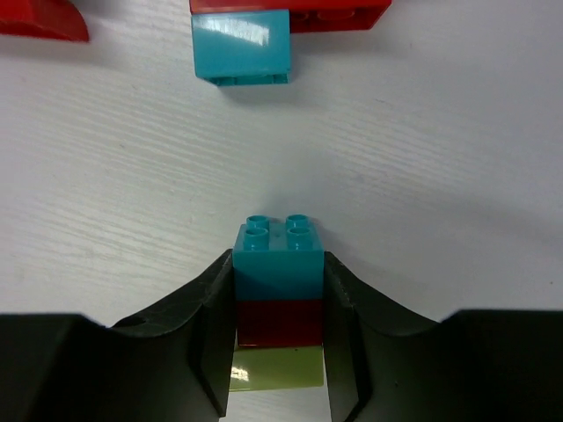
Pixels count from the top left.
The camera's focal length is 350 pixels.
[request] Give the depth of the point at (362,181) relative to the camera. [m] Roughly is fine.
[reply] 0.15
[request] Point to a cyan brick, then give the depth in m.
[reply] (242,49), 0.11m
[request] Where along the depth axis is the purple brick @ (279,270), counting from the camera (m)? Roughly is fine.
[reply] No purple brick visible
[request] Estimate how far from the lens the point at (186,278) is. [m] Roughly is fine.
[reply] 0.16
